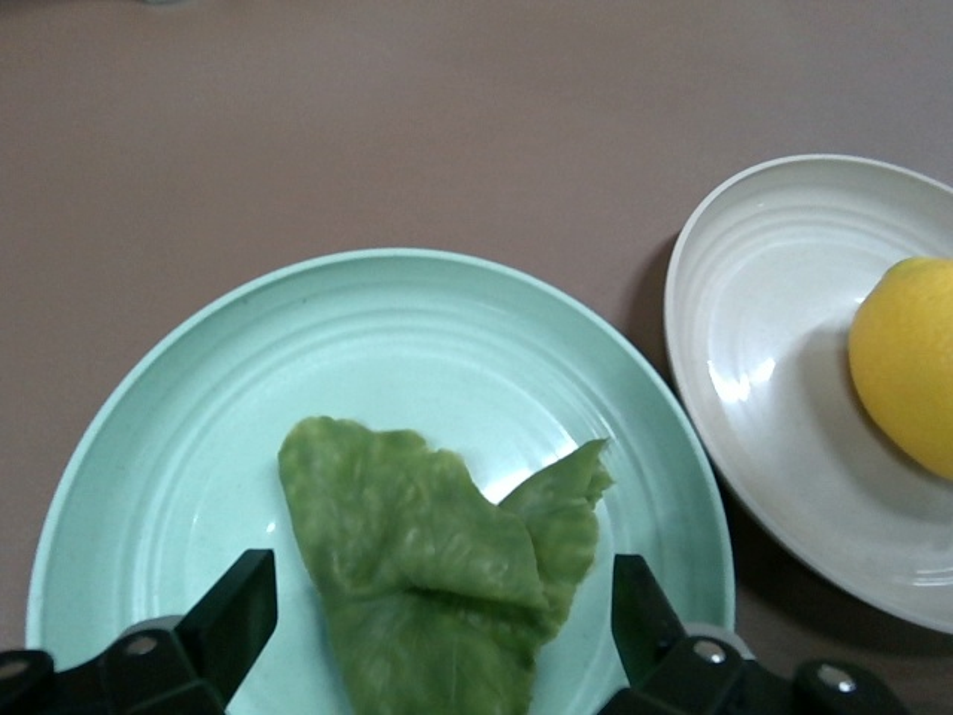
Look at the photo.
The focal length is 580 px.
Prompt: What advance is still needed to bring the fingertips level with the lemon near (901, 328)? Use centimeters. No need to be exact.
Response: 5 centimeters

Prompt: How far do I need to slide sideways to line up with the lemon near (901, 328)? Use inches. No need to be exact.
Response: right by 6 inches

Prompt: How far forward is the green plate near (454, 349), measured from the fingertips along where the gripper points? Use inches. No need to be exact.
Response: 2 inches

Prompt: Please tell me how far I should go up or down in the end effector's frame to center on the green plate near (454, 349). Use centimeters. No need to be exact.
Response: up by 6 centimeters

